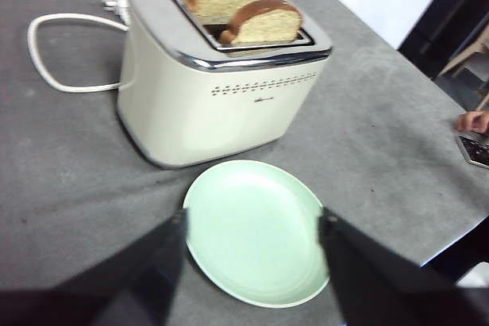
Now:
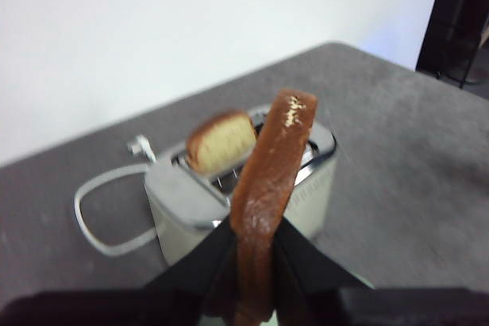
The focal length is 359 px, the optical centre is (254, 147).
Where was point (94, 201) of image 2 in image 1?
[51, 37]
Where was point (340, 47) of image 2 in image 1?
[338, 5]
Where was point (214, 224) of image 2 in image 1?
[199, 63]
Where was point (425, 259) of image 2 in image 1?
[363, 194]
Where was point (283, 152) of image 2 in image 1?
moved
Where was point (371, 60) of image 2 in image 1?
[361, 26]
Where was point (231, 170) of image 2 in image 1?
[226, 29]
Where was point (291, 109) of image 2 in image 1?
moved
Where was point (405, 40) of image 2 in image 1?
[390, 31]
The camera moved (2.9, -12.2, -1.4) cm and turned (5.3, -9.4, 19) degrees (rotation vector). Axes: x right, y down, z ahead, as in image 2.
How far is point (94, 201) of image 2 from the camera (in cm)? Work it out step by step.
Match in image 1: (51, 37)
Lens distortion: small
Without the rotation = (51, 37) rotated by (-5.3, 9.4, -19) degrees = (108, 135)
Shift in y = 135 - 201 = -66 px
Pixels from centre = 135 - 147 = -12 px
Depth = (focal length * move down - pixels from centre * move ahead) / shift = (359 * (-12.2) - (-12) * (-1.4)) / (-66) = (-4379.8 - 16.8) / (-66) = -4396.6 / (-66) = 66.6 cm
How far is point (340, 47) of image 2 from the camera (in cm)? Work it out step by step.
Match in image 1: (338, 5)
Lens distortion: small
Without the rotation = (338, 5) rotated by (-5.3, 9.4, -19) degrees = (351, 8)
Shift in y = 8 - 47 = -39 px
Pixels from centre = 8 - 147 = -139 px
Depth = (focal length * move down - pixels from centre * move ahead) / shift = (359 * (-12.2) - (-139) * (-1.4)) / (-39) = (-4379.8 - 194.6) / (-39) = -4574.4 / (-39) = 117.3 cm
